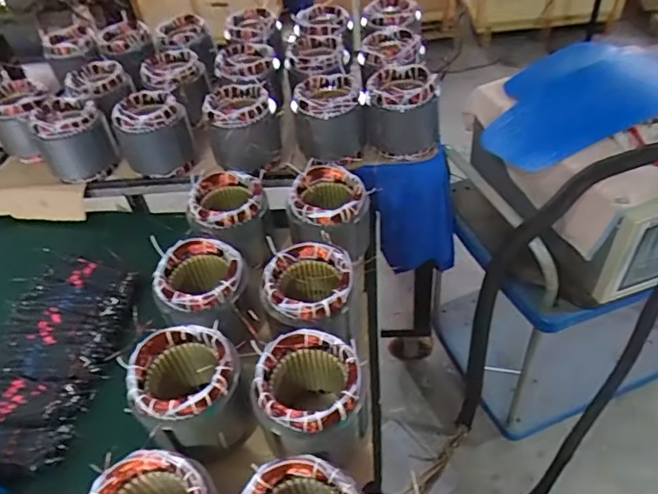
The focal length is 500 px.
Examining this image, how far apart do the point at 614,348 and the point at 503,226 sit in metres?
0.592

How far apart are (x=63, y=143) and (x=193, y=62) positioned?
1.315 feet

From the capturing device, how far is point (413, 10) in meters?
1.496

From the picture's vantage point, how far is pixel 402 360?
172.6cm

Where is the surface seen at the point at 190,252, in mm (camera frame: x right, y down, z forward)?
(-244, 10, 885)

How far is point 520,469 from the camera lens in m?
1.443

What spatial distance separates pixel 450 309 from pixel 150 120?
113.0cm

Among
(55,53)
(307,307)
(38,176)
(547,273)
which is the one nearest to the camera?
(307,307)

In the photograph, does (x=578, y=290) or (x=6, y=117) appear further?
(x=6, y=117)

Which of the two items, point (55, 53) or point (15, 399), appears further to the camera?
point (55, 53)

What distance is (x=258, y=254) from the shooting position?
1.031 metres

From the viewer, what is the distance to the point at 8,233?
119.2 cm

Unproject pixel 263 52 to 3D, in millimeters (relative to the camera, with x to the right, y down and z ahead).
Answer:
(-176, -520, 1345)

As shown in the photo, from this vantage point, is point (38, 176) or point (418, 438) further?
point (418, 438)

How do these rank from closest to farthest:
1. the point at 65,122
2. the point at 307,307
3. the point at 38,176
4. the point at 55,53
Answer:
the point at 307,307 → the point at 65,122 → the point at 38,176 → the point at 55,53

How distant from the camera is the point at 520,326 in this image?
159.5cm

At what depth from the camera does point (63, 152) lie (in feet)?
3.806

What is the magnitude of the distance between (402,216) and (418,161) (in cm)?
13.9

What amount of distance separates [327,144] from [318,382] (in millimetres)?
582

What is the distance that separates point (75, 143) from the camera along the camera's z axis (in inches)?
45.60

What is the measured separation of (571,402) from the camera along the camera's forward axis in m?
1.464

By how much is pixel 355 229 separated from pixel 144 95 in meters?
0.632

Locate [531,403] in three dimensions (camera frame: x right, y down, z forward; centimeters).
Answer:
(58.5, 45.2, 145.6)
